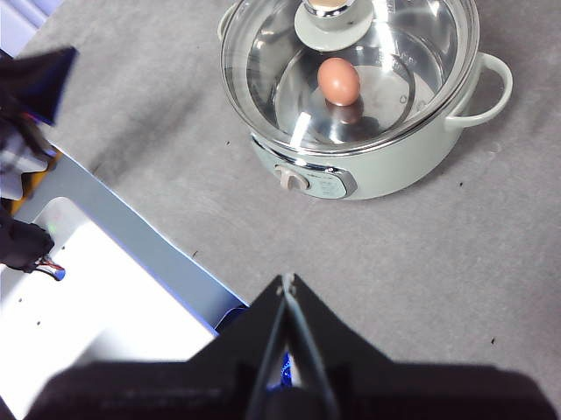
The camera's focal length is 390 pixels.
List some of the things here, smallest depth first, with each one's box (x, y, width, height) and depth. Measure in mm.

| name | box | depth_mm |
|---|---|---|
| brown egg | [317, 58, 43, 48] | 404 |
| glass pot lid | [221, 0, 258, 155] | 443 |

